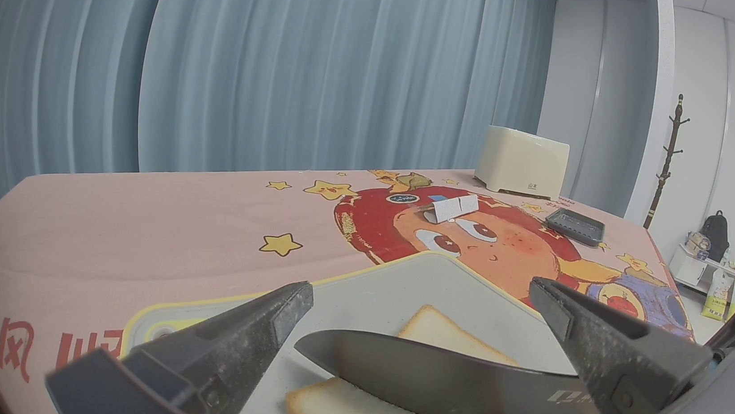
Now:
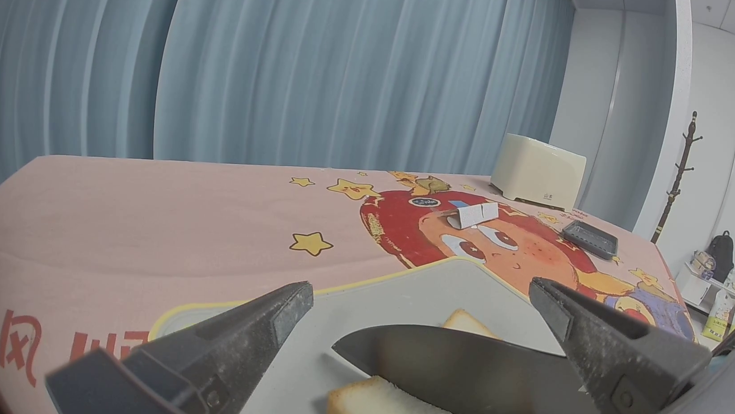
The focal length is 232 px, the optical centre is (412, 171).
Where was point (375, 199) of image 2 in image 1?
[352, 198]
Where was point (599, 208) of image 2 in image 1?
[589, 195]
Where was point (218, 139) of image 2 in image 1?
[201, 148]
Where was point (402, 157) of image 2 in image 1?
[388, 156]
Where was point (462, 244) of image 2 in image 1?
[437, 238]
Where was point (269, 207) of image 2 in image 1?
[243, 211]
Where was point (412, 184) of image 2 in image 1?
[392, 181]
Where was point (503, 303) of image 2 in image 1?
[474, 296]
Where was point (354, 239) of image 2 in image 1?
[325, 239]
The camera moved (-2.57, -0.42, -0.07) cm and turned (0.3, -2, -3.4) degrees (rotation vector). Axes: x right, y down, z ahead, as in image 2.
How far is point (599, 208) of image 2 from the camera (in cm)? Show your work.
Match in image 1: (589, 195)
Lens distortion: too large to triangulate
Estimated depth ≈ 208.5 cm
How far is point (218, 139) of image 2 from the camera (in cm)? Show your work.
Match in image 1: (201, 148)
Lens distortion: too large to triangulate
Estimated depth ≈ 61.5 cm
